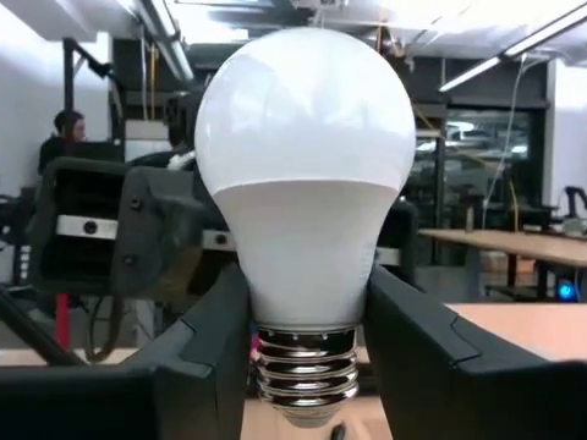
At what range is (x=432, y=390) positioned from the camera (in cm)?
6.9

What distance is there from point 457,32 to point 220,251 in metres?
4.34

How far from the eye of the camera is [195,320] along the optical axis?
0.07m

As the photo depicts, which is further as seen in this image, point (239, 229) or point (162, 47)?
point (162, 47)

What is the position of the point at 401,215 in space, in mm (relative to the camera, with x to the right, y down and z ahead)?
(58, -2, 218)

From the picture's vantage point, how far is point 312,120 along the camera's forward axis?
8.2cm

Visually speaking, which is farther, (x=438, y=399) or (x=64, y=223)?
(x=64, y=223)

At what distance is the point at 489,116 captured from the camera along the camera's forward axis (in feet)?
14.41

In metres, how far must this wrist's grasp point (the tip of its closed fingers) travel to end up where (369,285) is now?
0.02

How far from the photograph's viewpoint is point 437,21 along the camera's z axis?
11.928 feet

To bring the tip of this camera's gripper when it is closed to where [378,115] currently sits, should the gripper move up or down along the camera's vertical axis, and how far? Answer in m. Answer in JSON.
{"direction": "up", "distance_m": 0.041}

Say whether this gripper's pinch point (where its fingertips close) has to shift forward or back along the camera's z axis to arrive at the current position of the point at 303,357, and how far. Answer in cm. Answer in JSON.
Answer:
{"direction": "back", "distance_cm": 1.8}

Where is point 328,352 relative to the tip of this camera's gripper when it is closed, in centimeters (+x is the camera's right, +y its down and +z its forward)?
(0.1, 1.3, -1.7)

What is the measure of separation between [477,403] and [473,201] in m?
4.17

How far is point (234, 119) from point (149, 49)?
4.61 meters

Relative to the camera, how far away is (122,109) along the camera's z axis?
3.76m

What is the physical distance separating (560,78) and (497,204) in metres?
1.97

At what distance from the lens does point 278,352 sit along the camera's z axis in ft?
0.30

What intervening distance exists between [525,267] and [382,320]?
4.09 meters

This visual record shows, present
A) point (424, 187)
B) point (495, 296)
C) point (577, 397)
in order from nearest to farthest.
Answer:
point (577, 397), point (495, 296), point (424, 187)

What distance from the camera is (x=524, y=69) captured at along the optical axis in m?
4.47

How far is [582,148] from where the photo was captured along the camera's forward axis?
4358mm

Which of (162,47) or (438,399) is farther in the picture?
(162,47)

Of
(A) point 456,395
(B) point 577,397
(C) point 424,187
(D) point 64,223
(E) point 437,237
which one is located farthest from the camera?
(C) point 424,187

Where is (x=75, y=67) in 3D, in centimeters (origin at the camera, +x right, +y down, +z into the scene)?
(-117.1, -81.7, 207.8)

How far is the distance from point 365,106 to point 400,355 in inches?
2.04

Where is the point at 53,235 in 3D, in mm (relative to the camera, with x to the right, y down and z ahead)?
(-107, 7, 172)
